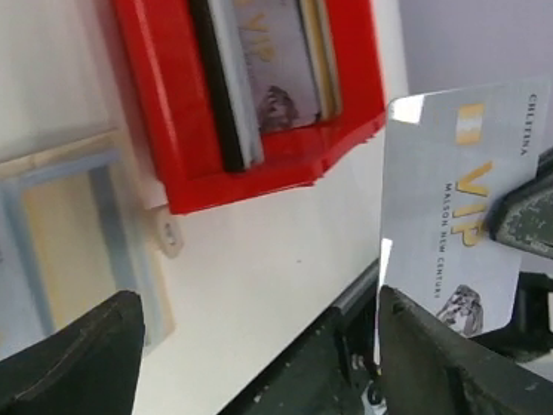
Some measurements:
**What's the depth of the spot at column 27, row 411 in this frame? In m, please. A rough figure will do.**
~0.07m

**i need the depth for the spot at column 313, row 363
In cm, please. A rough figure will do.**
~44cm

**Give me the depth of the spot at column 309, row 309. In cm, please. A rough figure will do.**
~44cm

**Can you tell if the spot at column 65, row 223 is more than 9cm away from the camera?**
Yes

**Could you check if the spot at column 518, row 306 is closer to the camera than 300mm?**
No

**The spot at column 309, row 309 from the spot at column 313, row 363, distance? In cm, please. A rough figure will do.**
~4cm

